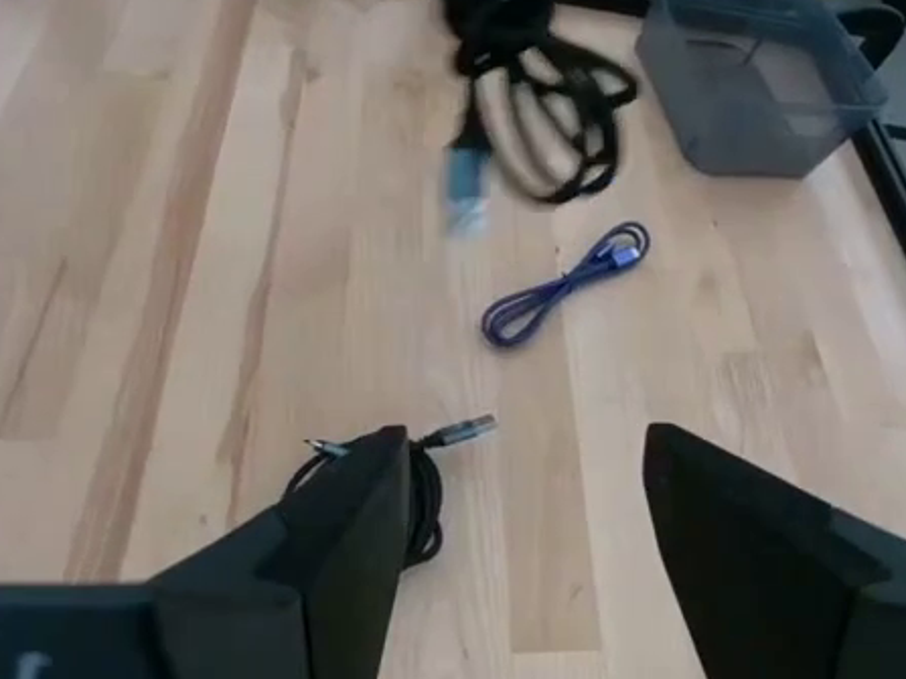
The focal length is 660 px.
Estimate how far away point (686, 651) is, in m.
0.329
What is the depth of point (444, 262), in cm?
42.7
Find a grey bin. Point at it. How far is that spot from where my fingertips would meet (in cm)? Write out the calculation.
Where the fingertips would meet: pixel (523, 449), depth ≈ 10.9 cm
Grey bin: pixel (734, 100), depth ≈ 47.0 cm
Ahead = object depth - fingertip depth = 47.0 - 10.9 = 36.1 cm
Right of the fingertips ≈ 18.7 cm
Down from the fingertips ≈ -18.9 cm
Total distance = sqrt(ahead^2 + right^2 + down^2) = sqrt(36.1^2 + 18.7^2 + (-18.9)^2) = 44.8 cm
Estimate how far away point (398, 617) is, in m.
0.312
